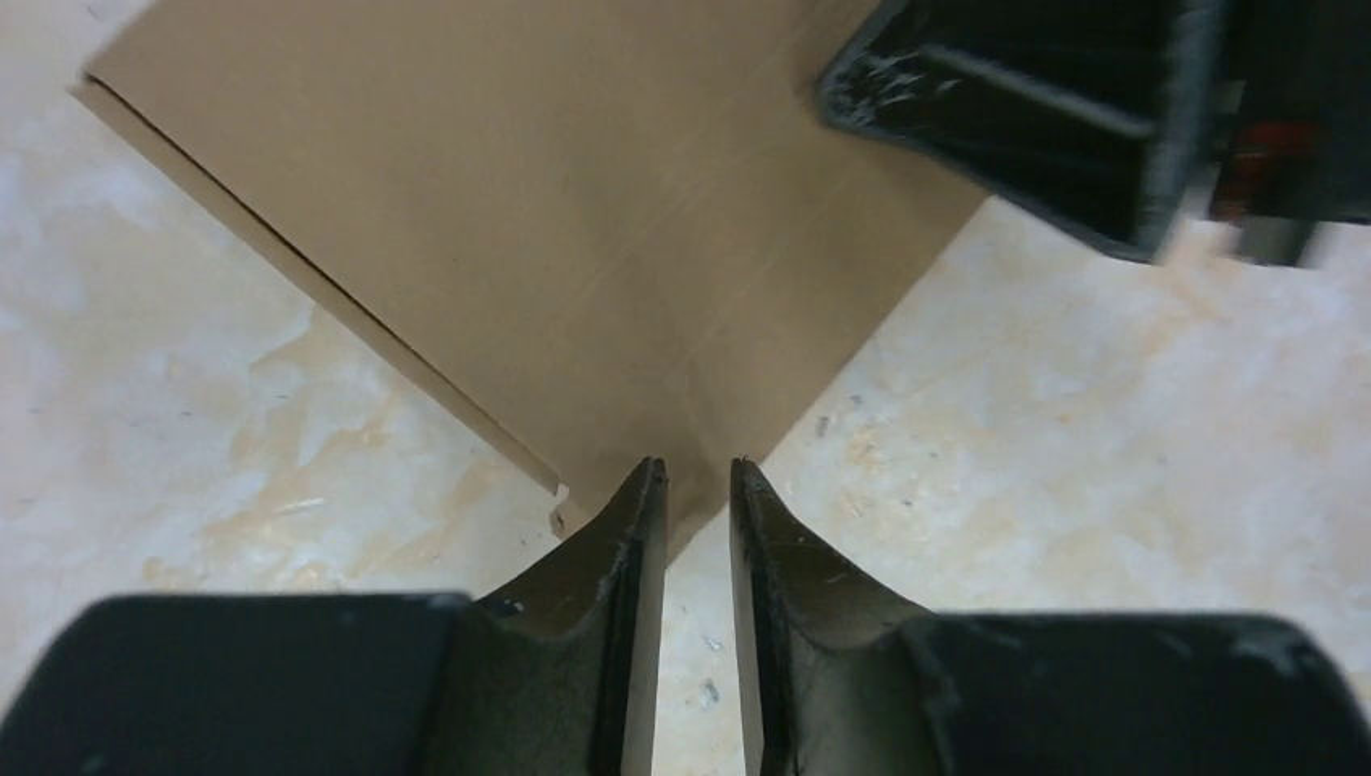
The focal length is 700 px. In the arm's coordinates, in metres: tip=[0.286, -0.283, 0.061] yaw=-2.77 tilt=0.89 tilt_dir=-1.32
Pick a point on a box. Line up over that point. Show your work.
Box: pixel (550, 186)
Spot straight below the gripper: (681, 466)
Gap right in the image ≈ -0.032 m
Gap up in the image ≈ 0.066 m
Image right, in the arm's axes = (cos(yaw), sin(yaw)) = (cos(-2.77), sin(-2.77)) = (-0.932, -0.363)
Image up, in the arm's axes = (-sin(yaw), cos(yaw)) = (0.363, -0.932)
Move = gap right × image right + gap up × image up = -0.032 × (-0.932, -0.363) + 0.066 × (0.363, -0.932) = (0.054, -0.050) m
New position = tip + move = (0.286, -0.283) + (0.054, -0.050) = (0.340, -0.333) m
Length of the move = √(0.054² + (-0.050)²) = 0.074 m
Lined up before the move (within 0.02 m)? 0.074 ≥ 0.02, so no
